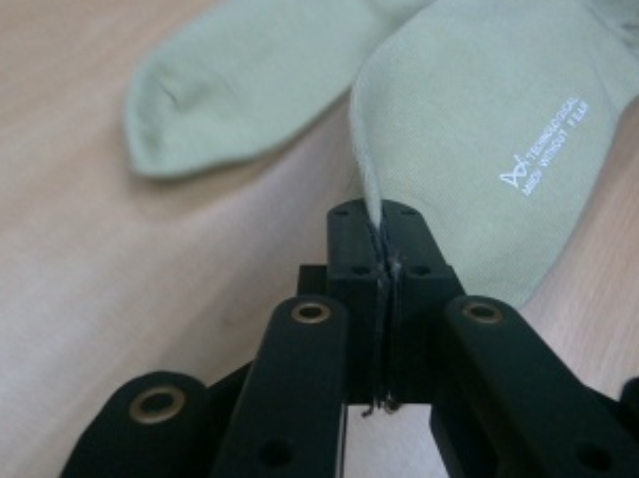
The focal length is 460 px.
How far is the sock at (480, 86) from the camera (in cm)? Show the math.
Real span ≈ 7.8 cm
Edges: (392, 37), (603, 155)
Apparent span = sqrt((603 - 392)^2 + (155 - 37)^2) = 242 px
Distance from the camera = focal length * real span / apparent span = 460 * 7.8 / 242 = 14.8 cm
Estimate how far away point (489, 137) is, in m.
0.138
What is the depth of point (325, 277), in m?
0.088
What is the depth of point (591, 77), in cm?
16.5
